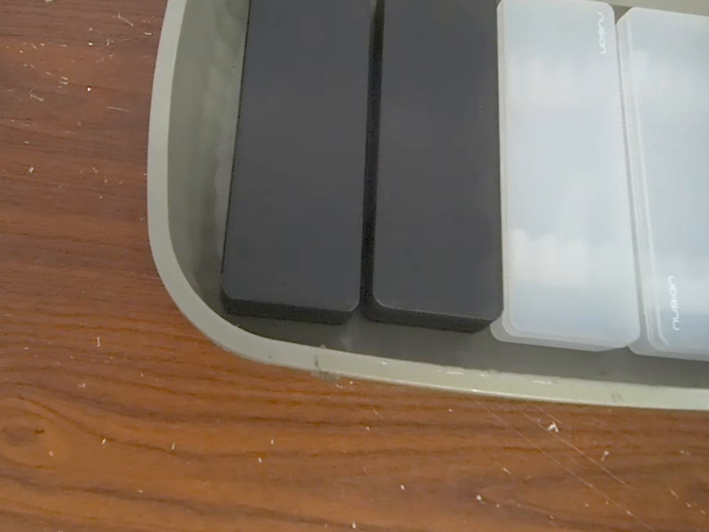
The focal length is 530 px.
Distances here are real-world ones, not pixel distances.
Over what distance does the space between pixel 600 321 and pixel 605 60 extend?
145 millimetres

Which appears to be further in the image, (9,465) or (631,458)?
(631,458)

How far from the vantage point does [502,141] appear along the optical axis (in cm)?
30.4

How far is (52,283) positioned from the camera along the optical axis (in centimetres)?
26.4

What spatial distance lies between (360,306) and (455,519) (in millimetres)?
109

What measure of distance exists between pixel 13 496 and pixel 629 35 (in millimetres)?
408

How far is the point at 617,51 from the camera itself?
12.92 inches

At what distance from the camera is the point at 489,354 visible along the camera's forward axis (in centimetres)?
29.1

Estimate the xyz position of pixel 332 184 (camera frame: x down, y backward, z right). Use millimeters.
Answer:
(-38, -273, -12)

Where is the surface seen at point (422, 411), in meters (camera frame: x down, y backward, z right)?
(0.071, -0.285, 0.034)

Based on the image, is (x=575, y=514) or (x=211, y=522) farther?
(x=575, y=514)

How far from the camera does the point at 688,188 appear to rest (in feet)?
1.029

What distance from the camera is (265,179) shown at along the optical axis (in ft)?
0.874

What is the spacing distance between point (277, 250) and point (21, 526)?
6.62 inches

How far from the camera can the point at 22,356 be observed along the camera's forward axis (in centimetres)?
25.1

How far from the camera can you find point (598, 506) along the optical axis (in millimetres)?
290

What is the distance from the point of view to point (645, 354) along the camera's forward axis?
29.4 centimetres

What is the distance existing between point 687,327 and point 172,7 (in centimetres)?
29.4

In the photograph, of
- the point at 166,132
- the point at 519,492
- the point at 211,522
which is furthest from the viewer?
the point at 519,492

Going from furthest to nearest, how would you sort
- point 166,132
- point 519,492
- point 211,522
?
point 519,492, point 211,522, point 166,132

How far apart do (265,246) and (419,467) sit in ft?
0.427

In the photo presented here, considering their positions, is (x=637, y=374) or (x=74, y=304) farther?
(x=637, y=374)

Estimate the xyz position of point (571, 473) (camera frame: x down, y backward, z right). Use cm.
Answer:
(10.1, -29.2, 11.1)
